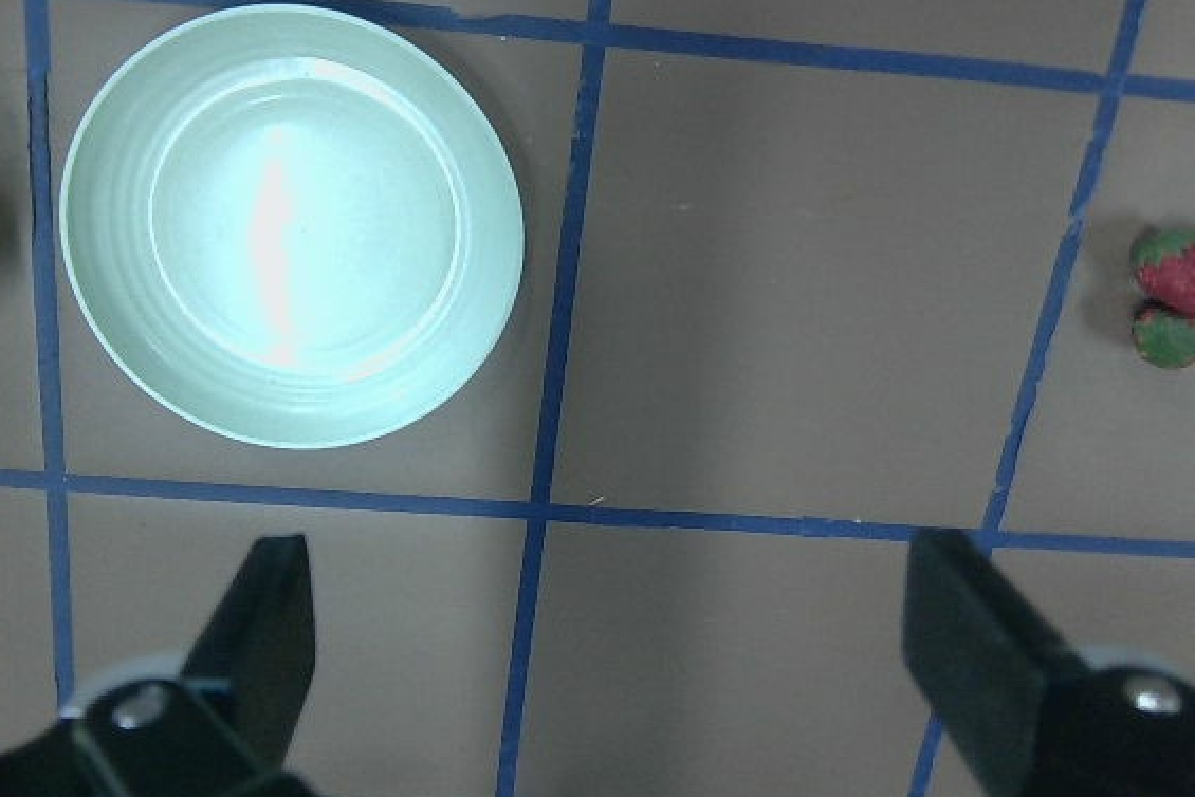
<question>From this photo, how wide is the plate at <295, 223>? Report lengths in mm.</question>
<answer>Probably around 199 millimeters.</answer>
